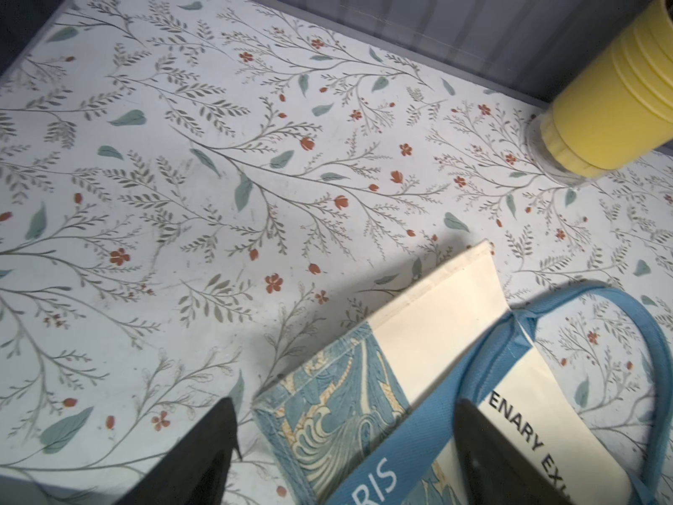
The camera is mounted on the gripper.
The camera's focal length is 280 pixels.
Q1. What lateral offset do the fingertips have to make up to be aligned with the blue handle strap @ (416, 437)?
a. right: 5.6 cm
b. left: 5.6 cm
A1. a. right: 5.6 cm

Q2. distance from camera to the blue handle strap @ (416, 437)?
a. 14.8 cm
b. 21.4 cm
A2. b. 21.4 cm

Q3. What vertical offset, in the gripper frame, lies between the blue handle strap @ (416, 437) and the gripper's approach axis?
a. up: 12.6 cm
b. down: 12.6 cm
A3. b. down: 12.6 cm

